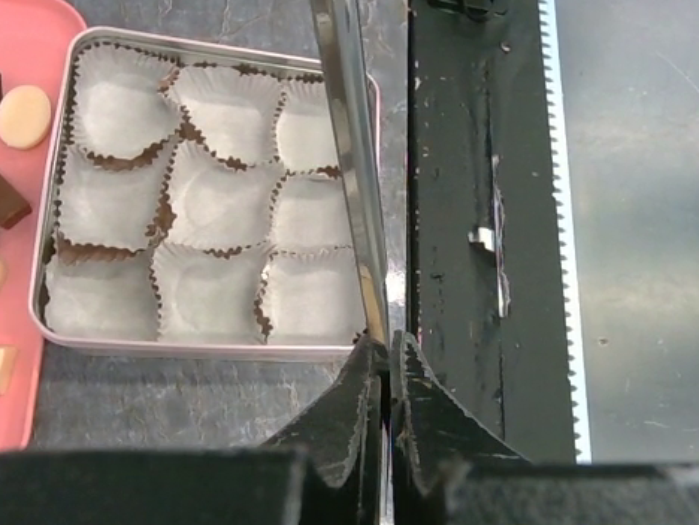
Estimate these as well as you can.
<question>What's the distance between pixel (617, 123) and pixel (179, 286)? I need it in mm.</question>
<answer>373 millimeters</answer>
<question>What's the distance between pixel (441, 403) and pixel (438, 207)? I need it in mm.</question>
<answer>338 millimeters</answer>
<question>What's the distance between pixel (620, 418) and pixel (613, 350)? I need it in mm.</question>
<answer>49 millimeters</answer>
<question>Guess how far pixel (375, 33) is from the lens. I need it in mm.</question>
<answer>453 millimeters</answer>
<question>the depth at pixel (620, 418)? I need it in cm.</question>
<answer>41 centimeters</answer>
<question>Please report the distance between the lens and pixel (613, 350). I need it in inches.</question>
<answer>17 inches</answer>
